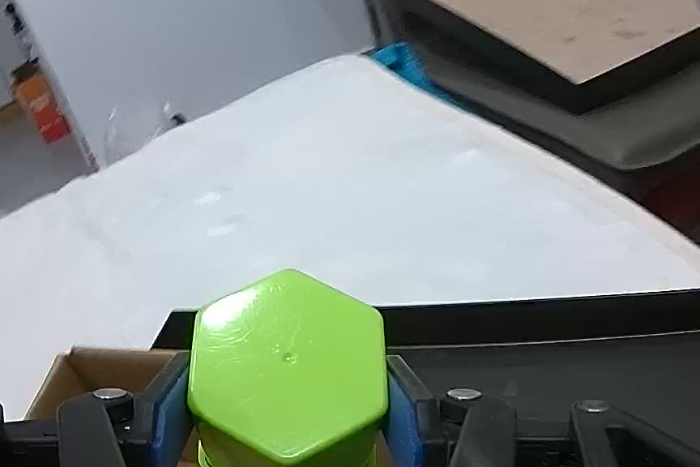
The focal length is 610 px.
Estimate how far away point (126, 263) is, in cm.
52.3
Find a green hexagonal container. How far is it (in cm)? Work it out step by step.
Location: (289, 377)
Edge pixels: (186, 393), (389, 393)
Size in pixels = 389 - 186 = 203 px
Real size ~ 4.1 cm
Distance from the camera = focal length * real size / size in pixels = 610 * 4.1 / 203 = 12.3 cm
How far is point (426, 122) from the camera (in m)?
0.55
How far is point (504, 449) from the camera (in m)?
0.07
